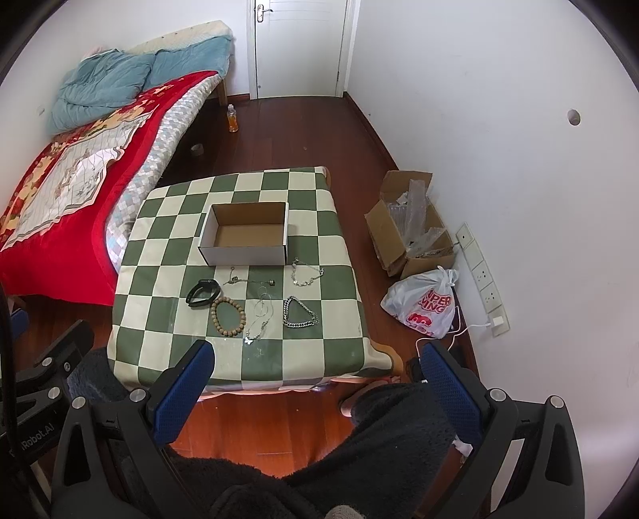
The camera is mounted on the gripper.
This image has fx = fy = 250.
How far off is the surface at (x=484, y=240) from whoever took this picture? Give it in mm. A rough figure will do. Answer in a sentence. In camera coordinates, the surface at (x=484, y=240) has a depth of 747 mm.
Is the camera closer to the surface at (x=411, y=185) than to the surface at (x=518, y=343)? no
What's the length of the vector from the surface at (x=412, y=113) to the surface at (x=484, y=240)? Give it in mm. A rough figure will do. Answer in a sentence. A straight line from the surface at (x=412, y=113) to the surface at (x=484, y=240) would be 812 mm long.
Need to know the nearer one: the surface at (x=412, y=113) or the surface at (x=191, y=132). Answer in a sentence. Between the surface at (x=412, y=113) and the surface at (x=191, y=132), the one more in the foreground is the surface at (x=412, y=113).
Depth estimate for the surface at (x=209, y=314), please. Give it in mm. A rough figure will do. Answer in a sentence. The surface at (x=209, y=314) lies at roughly 463 mm from the camera.
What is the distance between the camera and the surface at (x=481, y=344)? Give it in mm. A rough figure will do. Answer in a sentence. The surface at (x=481, y=344) lies at roughly 771 mm from the camera.
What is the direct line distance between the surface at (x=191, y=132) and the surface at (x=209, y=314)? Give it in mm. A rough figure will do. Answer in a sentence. A string stretched from the surface at (x=191, y=132) to the surface at (x=209, y=314) would measure 1892 mm.
